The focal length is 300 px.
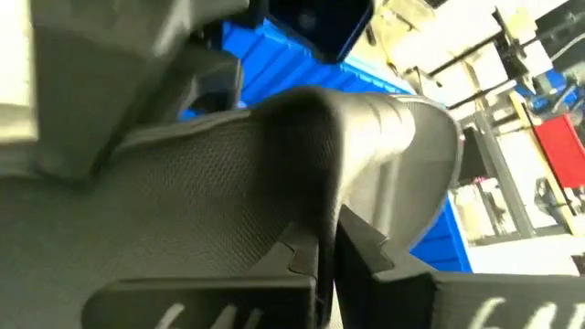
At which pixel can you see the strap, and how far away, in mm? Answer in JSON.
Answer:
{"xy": [384, 137], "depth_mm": 110}

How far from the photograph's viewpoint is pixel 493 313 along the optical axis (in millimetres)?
37

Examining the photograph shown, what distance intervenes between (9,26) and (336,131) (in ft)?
1.23

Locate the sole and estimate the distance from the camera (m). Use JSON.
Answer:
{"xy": [322, 232], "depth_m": 0.083}

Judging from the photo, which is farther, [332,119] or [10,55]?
[10,55]

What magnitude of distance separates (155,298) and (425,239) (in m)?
0.57

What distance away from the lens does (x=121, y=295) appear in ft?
0.12

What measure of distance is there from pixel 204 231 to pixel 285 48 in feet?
0.86

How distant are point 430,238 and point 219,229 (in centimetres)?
50.7

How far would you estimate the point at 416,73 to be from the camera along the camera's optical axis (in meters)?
3.31

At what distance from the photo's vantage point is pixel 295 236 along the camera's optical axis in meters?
0.08

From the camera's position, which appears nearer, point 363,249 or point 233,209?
point 363,249

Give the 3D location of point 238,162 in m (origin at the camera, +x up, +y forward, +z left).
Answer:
(0.001, 0.107, 0.021)

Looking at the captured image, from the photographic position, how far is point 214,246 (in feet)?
0.38

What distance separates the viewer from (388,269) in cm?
6.2

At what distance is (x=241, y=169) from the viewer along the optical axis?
10.7 centimetres

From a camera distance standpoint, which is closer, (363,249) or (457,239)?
(363,249)

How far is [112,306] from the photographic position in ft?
0.12

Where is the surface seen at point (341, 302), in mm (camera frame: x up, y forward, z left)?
(-39, 84, -12)
